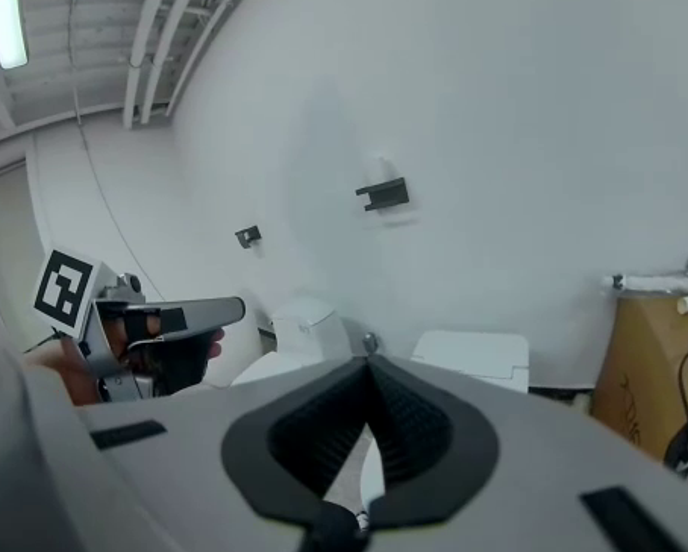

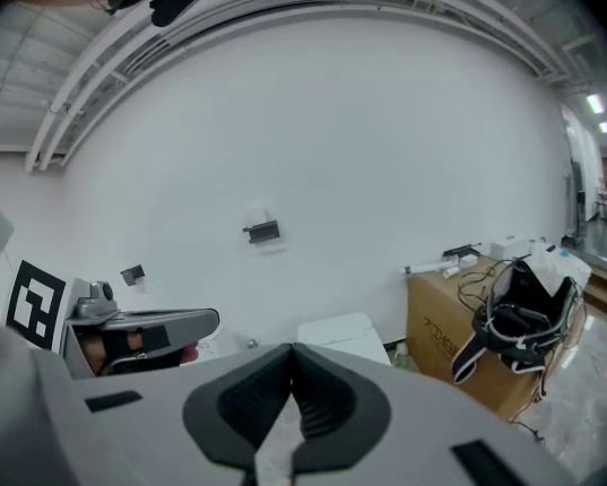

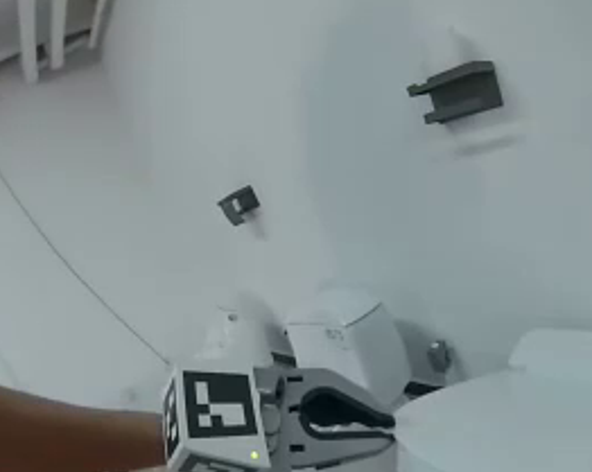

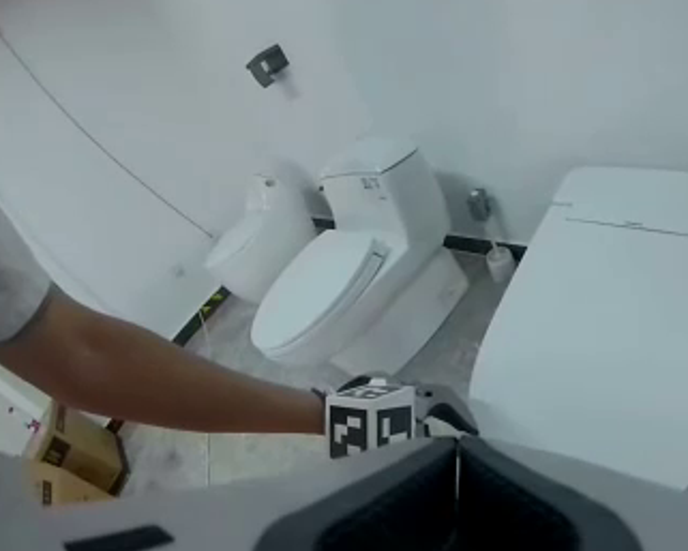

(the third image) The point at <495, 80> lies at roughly 26 inches from the camera.
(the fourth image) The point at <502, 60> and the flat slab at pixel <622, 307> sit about 26 inches from each other.
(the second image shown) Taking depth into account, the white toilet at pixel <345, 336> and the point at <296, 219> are 26 inches apart.
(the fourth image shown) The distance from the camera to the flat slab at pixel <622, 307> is 14 inches.
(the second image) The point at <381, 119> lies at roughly 33 inches from the camera.
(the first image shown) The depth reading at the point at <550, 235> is 22 inches.
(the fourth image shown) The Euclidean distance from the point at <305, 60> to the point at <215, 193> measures 59 inches.
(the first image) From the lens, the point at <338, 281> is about 49 inches away.
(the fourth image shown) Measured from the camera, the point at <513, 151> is 32 inches away.
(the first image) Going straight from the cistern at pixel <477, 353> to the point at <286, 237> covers 45 inches.
